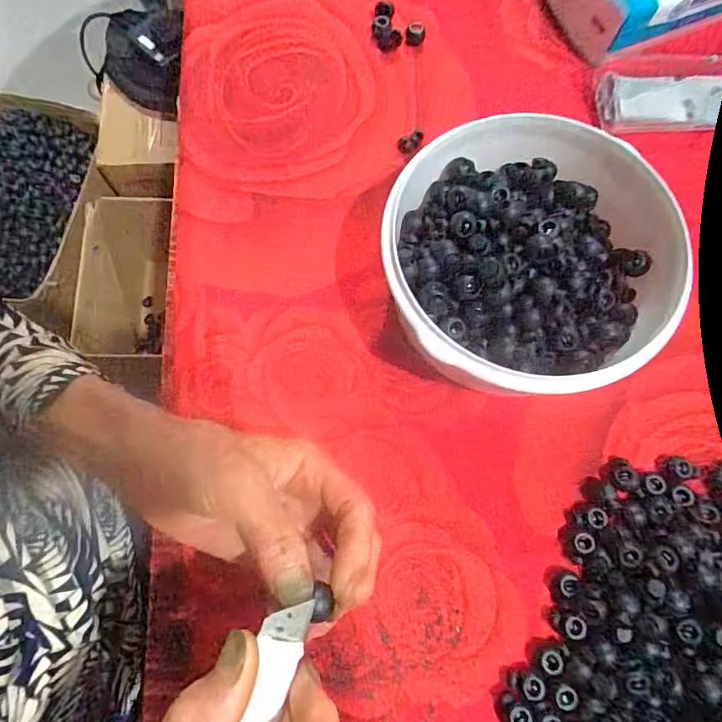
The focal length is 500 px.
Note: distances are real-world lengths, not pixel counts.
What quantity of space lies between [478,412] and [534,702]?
0.516 ft

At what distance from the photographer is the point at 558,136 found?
0.283m

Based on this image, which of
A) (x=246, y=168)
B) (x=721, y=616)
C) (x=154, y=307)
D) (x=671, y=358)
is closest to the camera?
(x=721, y=616)

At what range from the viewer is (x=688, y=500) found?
288 millimetres

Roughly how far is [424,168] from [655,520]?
242 mm

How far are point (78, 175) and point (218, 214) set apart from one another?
484 mm

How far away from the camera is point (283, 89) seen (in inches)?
14.81

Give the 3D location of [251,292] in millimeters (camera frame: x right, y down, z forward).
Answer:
(-73, -46, 332)

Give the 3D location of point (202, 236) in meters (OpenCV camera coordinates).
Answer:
(-0.109, -0.086, 0.343)

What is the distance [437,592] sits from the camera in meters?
0.286

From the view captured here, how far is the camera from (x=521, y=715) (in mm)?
260

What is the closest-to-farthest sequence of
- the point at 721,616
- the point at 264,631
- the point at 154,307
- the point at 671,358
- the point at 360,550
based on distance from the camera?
the point at 264,631, the point at 360,550, the point at 721,616, the point at 671,358, the point at 154,307

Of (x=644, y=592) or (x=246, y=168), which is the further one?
(x=246, y=168)

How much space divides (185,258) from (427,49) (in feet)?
0.820

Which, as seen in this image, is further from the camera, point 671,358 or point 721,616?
point 671,358

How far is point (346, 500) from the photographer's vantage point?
234mm

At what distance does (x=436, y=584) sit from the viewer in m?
0.287

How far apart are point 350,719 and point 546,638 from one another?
4.54 inches

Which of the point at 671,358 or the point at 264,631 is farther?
the point at 671,358

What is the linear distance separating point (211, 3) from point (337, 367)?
31.4 cm

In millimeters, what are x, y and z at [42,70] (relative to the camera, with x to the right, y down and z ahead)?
(-693, -631, 1079)

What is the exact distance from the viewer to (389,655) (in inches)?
10.59

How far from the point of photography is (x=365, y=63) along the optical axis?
15.25 inches
